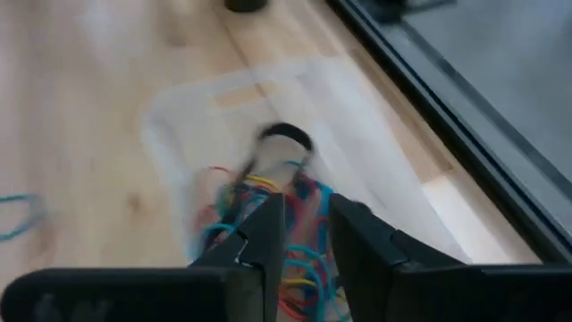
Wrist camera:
### How far am I from the black strip at (523, 211), measured at the fingertips?
[1] 1.5 inches
[2] 8.7 inches
[3] 4.8 inches
[4] 2.7 inches
2

